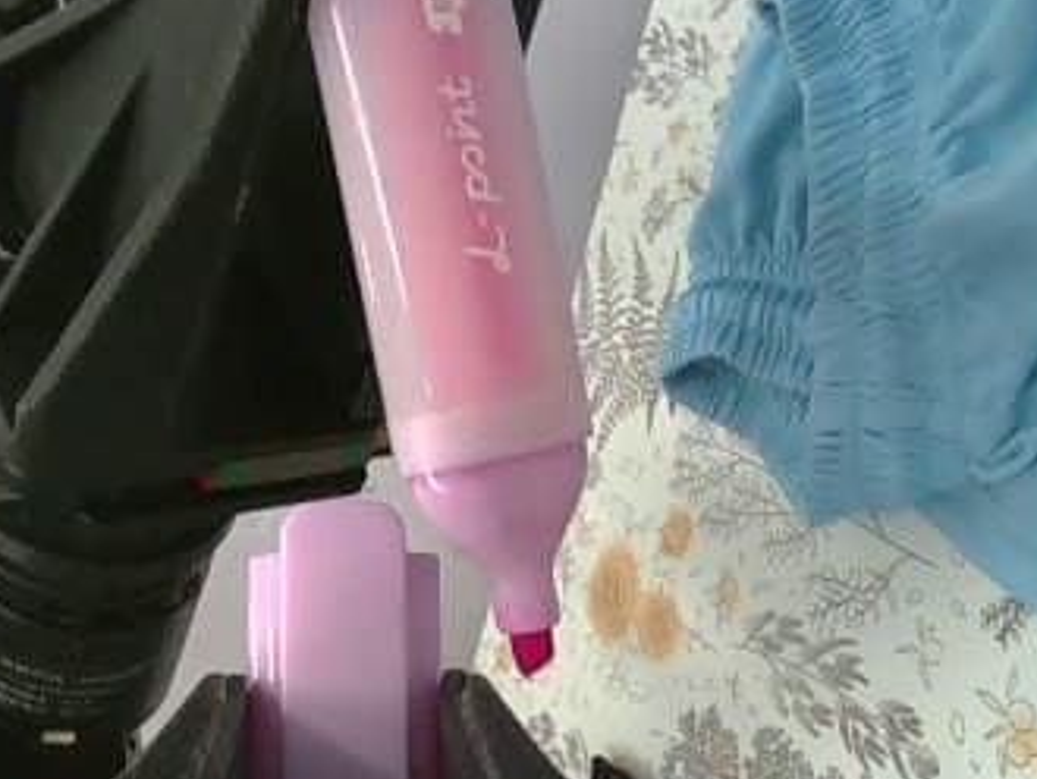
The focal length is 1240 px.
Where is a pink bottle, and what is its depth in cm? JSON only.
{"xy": [413, 17], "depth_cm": 12.7}
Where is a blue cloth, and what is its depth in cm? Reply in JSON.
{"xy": [1029, 243], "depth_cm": 29.8}
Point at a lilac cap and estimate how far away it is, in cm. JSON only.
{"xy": [344, 604], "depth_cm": 14.1}
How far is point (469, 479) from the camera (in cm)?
13.2
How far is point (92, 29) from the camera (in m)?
0.162
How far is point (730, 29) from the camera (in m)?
0.492
